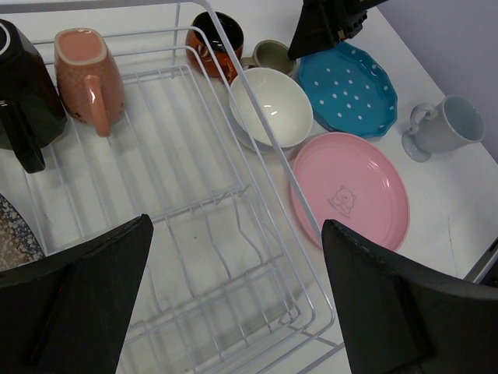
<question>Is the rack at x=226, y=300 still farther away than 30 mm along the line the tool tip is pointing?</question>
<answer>Yes</answer>
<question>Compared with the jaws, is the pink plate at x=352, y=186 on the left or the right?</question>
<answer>Right, I think.</answer>
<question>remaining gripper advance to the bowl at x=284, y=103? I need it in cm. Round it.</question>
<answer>Close to 29 cm.</answer>
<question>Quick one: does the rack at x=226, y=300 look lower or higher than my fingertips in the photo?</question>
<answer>The rack at x=226, y=300 is lower in the photo.</answer>
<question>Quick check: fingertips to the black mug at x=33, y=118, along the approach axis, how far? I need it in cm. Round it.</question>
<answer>I'd say 15 cm.</answer>
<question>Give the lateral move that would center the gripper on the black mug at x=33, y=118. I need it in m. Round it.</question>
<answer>Something like 0.20 m to the left.</answer>
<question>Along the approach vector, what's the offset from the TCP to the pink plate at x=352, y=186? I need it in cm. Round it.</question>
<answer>I'd say 22 cm.</answer>
